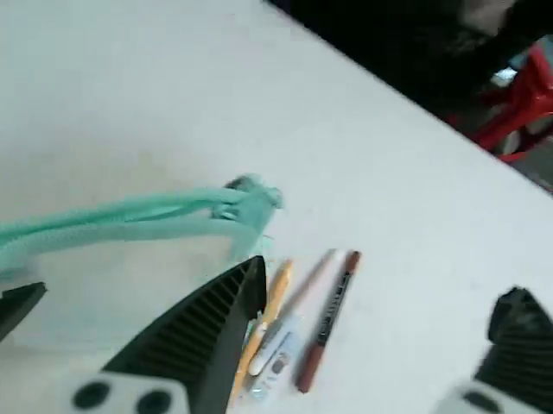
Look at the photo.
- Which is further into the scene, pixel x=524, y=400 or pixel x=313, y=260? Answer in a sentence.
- Pixel x=313, y=260 is the more distant one.
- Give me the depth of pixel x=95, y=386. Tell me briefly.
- 7.6 cm from the camera.
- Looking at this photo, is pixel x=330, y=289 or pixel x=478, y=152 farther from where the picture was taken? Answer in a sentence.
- My answer is pixel x=478, y=152.
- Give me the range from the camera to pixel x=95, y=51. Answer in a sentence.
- That's 37.7 cm.
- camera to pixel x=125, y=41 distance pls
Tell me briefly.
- 38.7 cm or so.
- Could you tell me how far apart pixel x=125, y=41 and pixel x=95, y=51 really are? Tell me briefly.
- About 3.0 cm.
